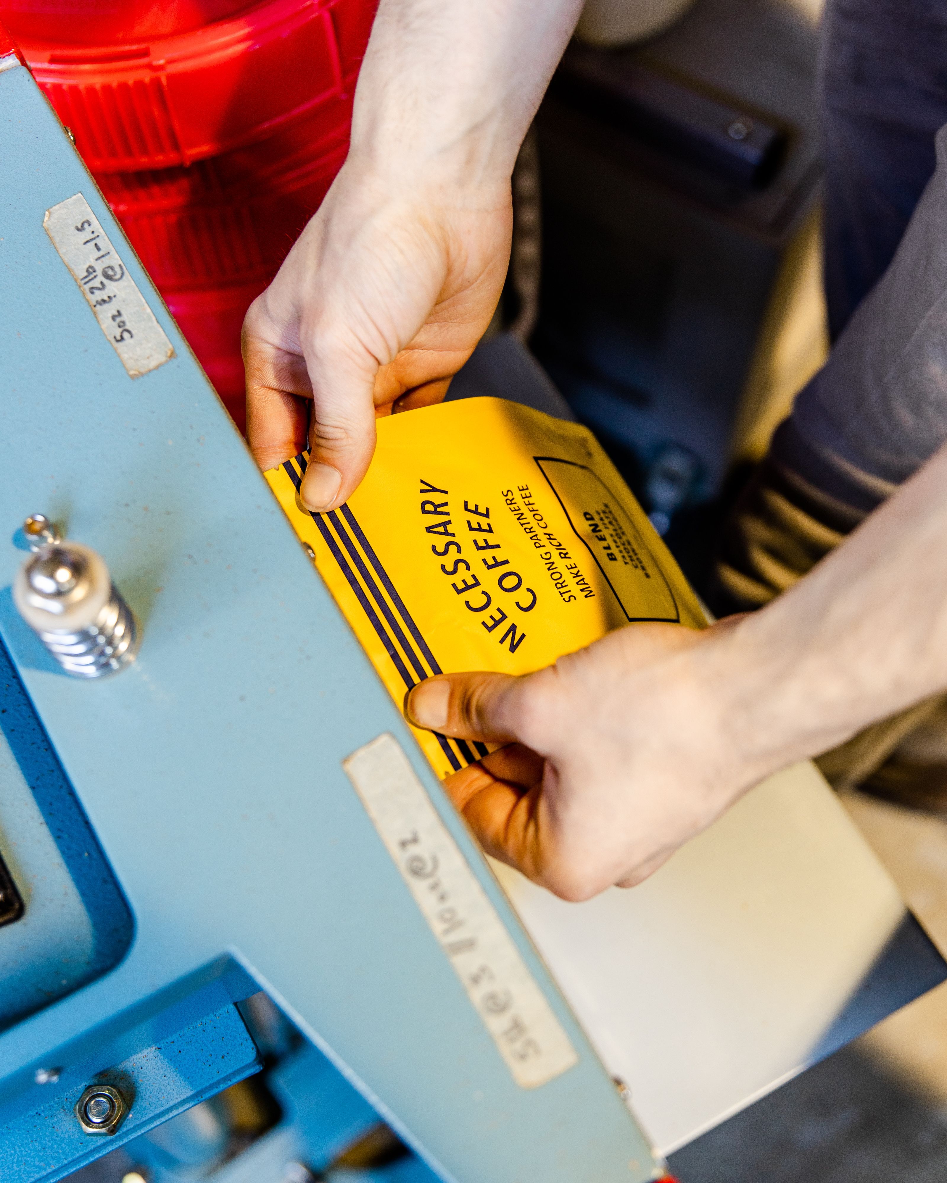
Can you estimate how long the white tape label @ (460, 915) is?
A: 24.4 cm
B: 12.2 cm
C: 48.7 cm
B
For my lab report, what is the width of the white tape label @ (460, 915), in centimetres?
2.0 cm.
From this photo, how wide is the yellow coffee bag @ (487, 548)?
A: 24.1 cm
B: 14.6 cm
B
